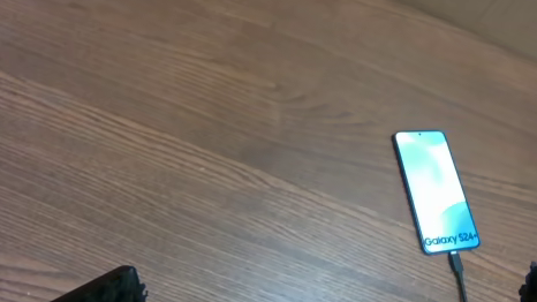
Question: Which side of the fingers is the phone on, and how far over? (Unit: cm)
Answer: right 14.1 cm

Question: Distance from the jaw tips to the phone along the approach axis? (Unit: cm)
Answer: ~30.3 cm

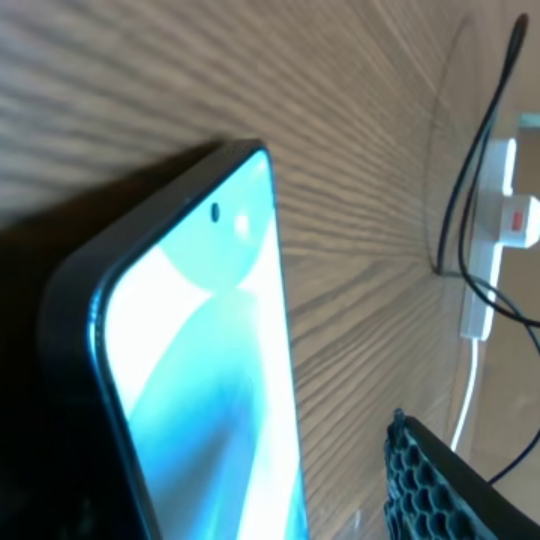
Question: Which side of the fingers is the phone on, and how far over? (Unit: cm)
Answer: left 1.3 cm

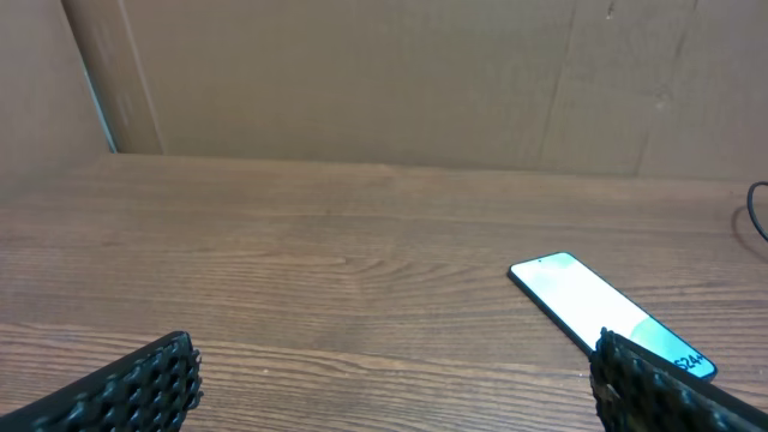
Question: Which side of the fingers is the phone on, and how far over? (Unit: cm)
Answer: right 17.2 cm

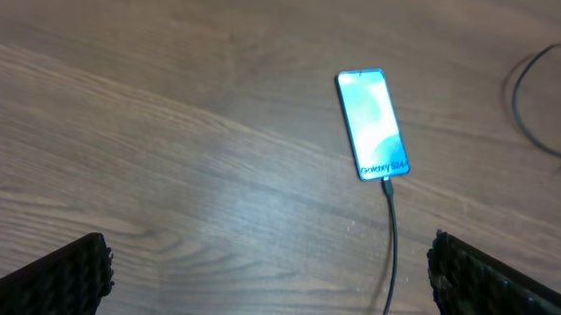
Question: Which side of the fingers is the phone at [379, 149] on, and how far over? (Unit: cm)
Answer: right 16.2 cm

